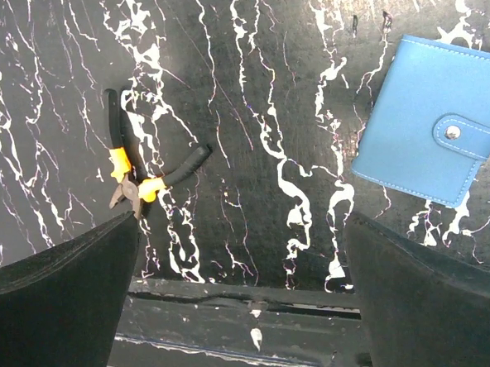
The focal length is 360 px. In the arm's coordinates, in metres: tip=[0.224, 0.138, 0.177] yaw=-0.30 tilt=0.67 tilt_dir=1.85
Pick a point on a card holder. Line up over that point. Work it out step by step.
Card holder: at (452, 85)
Where the gripper would land: (320, 136)
Offset right in the image ≈ 0.087 m
Offset up in the image ≈ 0.046 m
Image right, in the arm's axes = (cos(yaw), sin(yaw)) = (cos(-0.30), sin(-0.30)) = (0.955, -0.296)
Image up, in the arm's axes = (-sin(yaw), cos(yaw)) = (0.296, 0.955)
Move = offset right × image right + offset up × image up = 0.087 × (0.955, -0.296) + 0.046 × (0.296, 0.955) = (0.097, 0.018) m
Target = tip + move = (0.224, 0.138) + (0.097, 0.018) = (0.321, 0.156) m
Length of the move = √(0.097² + 0.018²) = 0.099 m
Lined up to begin with (within 0.02 m)? 0.099 ≥ 0.02, so no
